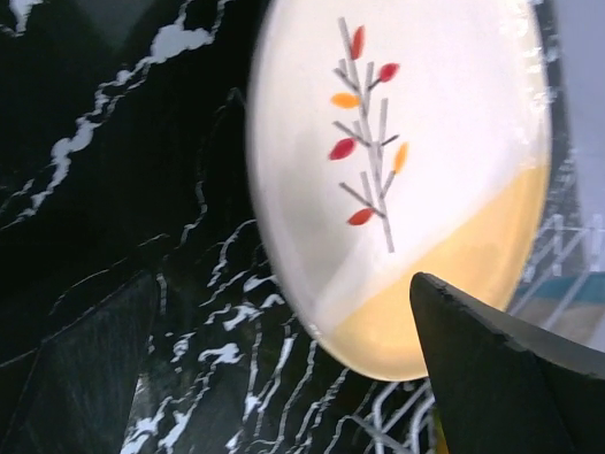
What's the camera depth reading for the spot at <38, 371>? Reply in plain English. The depth of the spot at <38, 371> is 3.0 inches.
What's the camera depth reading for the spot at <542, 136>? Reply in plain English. The depth of the spot at <542, 136> is 11.2 inches.
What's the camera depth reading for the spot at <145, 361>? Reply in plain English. The depth of the spot at <145, 361> is 7.1 inches.
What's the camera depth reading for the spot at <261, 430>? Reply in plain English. The depth of the spot at <261, 430> is 9.1 inches.
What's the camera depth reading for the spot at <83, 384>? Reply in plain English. The depth of the spot at <83, 384> is 3.6 inches.
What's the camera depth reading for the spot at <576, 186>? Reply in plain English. The depth of the spot at <576, 186> is 23.7 inches.
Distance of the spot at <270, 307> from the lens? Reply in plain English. The camera's distance to the spot at <270, 307> comes out to 8.9 inches.
